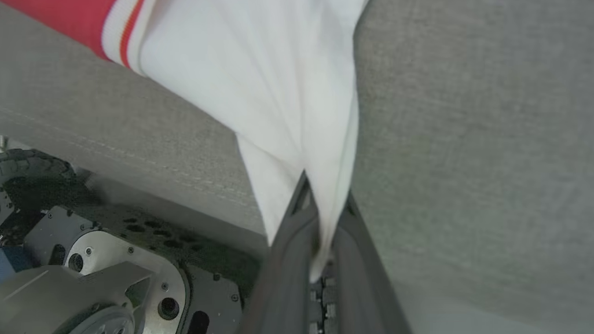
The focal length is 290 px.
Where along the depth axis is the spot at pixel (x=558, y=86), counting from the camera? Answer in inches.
roughly 3.9 in
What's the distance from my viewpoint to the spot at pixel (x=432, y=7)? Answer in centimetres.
roughly 10.3 cm
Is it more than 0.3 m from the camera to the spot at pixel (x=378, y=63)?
no
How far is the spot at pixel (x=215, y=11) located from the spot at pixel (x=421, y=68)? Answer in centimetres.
roughly 8.7 cm
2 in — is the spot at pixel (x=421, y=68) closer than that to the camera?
no
